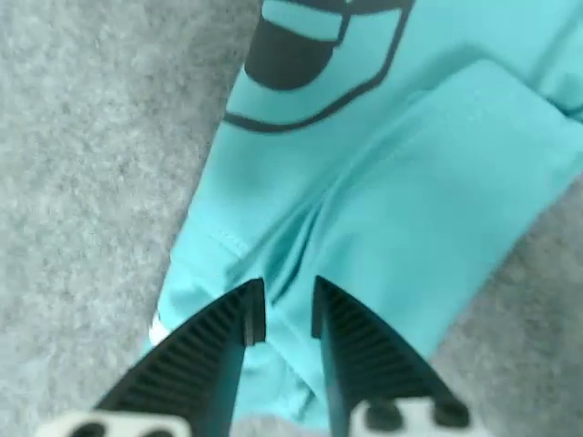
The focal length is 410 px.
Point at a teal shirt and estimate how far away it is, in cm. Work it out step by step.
Pixel: (410, 182)
Edges: (215, 137), (512, 246)
Span in pixels = sqrt((512 - 215)^2 + (246 - 137)^2) = 316 px
Physical span ≈ 11.9 cm
Depth = focal length * physical span / span in pixels = 410 * 11.9 / 316 = 15.4 cm
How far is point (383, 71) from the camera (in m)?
0.153
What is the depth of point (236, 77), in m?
0.162
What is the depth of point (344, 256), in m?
0.150
